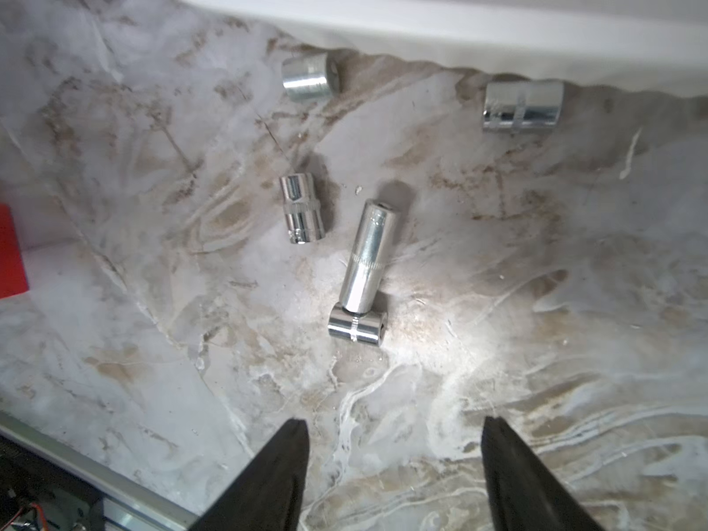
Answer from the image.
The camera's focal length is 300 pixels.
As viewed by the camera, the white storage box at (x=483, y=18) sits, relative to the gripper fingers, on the right.
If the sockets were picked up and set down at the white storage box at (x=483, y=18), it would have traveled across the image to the right.
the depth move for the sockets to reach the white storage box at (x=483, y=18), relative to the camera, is closer
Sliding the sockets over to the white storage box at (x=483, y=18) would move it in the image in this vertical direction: up.
